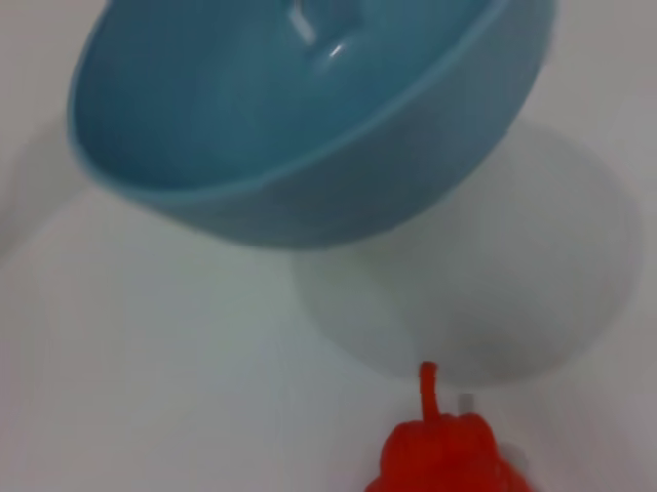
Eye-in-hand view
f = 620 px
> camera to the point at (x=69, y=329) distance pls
The z-distance from the camera to the point at (x=69, y=329) is 30.9 cm.
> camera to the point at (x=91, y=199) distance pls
The z-distance from the camera to the point at (x=91, y=199) is 35.4 cm.
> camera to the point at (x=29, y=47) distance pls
The z-distance from the camera to the point at (x=29, y=47) is 43.8 cm.
